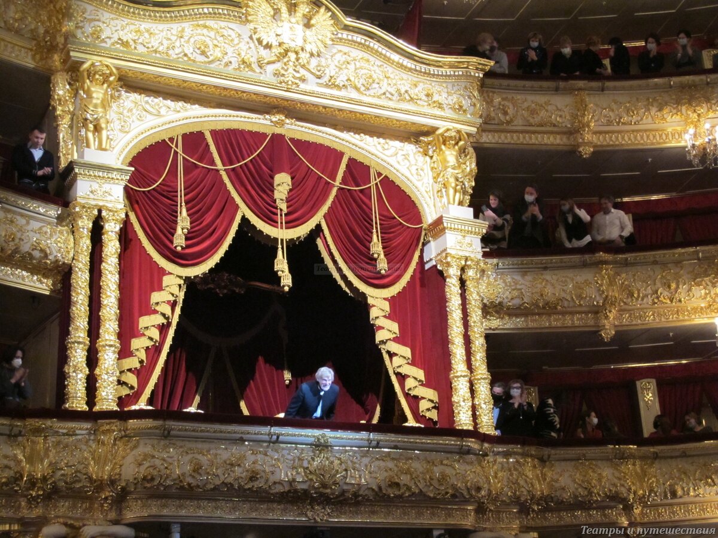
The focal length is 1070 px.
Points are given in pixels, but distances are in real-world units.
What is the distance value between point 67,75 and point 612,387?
9.00 metres

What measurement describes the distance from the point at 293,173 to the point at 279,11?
187cm

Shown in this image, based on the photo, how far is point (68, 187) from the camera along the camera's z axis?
1074 cm

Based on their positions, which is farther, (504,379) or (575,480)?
(504,379)

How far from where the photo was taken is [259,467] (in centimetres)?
979

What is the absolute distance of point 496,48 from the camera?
1534 cm

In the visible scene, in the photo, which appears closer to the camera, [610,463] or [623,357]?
[610,463]

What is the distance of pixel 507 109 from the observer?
14.7m

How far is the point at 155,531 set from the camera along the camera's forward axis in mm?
10109

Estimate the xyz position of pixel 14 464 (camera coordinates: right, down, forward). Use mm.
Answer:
(-2909, 1656, 9047)

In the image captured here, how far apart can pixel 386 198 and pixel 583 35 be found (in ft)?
21.0

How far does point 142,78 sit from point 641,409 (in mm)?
8605

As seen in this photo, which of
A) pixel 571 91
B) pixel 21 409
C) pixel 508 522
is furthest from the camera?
pixel 571 91

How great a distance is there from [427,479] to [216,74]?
4868 millimetres

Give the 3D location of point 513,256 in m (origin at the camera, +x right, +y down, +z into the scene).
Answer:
(2.00, -0.17, 13.82)

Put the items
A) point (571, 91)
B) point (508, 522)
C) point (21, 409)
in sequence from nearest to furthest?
point (21, 409), point (508, 522), point (571, 91)

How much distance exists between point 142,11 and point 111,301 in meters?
3.27

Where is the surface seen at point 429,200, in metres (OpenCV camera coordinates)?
(0.84, -0.81, 12.73)

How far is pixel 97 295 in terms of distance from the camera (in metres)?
10.3

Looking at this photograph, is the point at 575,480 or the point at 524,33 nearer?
the point at 575,480

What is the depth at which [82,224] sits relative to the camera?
10.4 meters

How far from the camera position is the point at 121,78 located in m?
11.3

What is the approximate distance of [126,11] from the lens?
11.3 m
